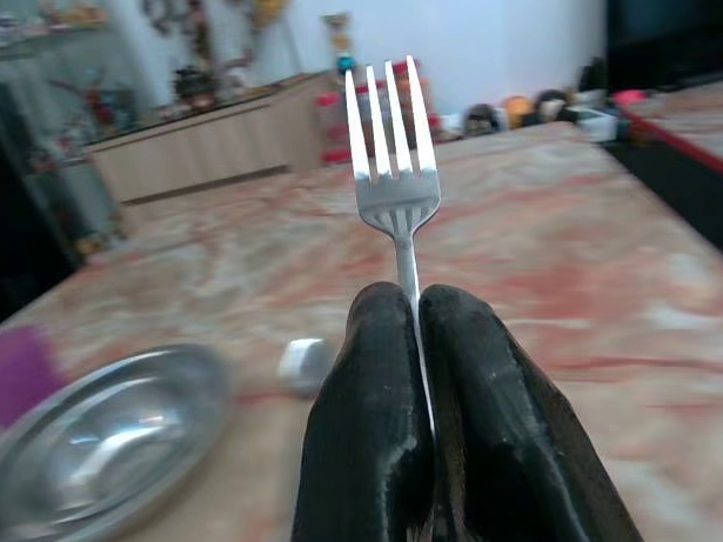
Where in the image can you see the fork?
[399, 205]

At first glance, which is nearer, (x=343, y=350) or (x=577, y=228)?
(x=343, y=350)

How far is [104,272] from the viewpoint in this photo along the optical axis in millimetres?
813

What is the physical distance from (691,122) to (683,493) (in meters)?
0.782

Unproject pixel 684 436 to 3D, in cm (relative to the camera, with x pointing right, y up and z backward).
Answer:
(17.4, -8.9, -25.5)

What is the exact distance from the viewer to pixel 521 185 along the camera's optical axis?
666mm

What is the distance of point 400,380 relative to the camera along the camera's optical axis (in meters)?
0.064

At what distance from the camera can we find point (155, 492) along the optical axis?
0.832ft

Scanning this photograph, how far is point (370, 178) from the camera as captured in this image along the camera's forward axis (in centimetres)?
12.8

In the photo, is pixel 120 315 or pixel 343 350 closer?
pixel 343 350

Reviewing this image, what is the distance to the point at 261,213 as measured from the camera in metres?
0.866

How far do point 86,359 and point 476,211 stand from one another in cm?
48.7

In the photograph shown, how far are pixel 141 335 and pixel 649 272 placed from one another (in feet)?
1.678

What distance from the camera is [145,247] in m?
0.869

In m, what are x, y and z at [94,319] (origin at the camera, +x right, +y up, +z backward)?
(-0.344, -0.062, -0.614)

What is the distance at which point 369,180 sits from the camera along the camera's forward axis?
127mm

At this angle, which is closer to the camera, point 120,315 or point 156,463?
point 156,463

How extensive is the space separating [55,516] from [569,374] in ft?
1.100
